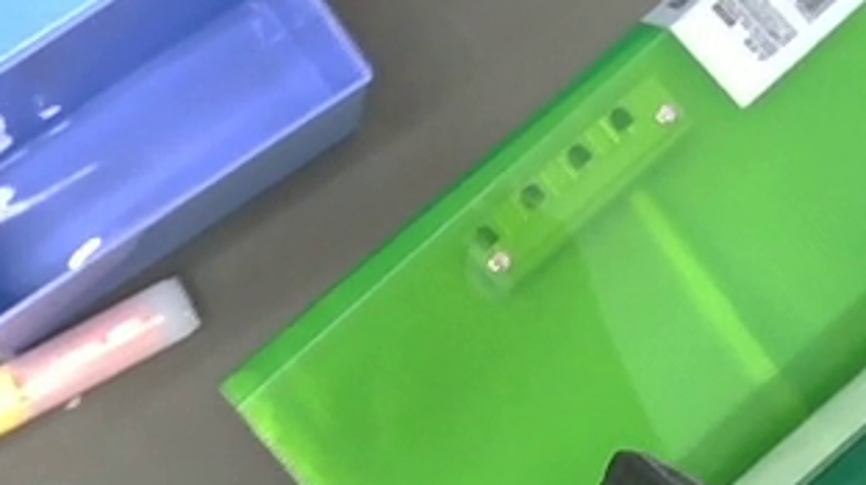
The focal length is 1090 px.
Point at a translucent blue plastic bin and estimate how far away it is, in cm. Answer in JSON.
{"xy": [37, 189], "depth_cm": 43.2}
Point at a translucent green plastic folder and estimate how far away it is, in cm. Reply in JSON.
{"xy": [795, 153], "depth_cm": 42.0}
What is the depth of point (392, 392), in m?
0.42
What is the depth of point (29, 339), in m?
0.42
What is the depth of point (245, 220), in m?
0.43
